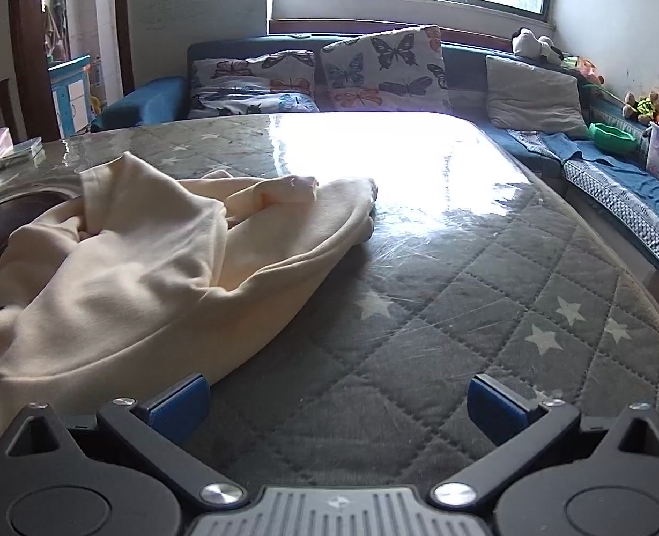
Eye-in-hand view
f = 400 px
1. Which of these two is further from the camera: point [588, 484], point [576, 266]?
Point [576, 266].
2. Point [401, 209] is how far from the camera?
About 327 millimeters.
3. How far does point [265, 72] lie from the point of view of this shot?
About 1698 millimeters.
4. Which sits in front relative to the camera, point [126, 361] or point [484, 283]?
Point [126, 361].
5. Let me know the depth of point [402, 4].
About 2179 millimeters.
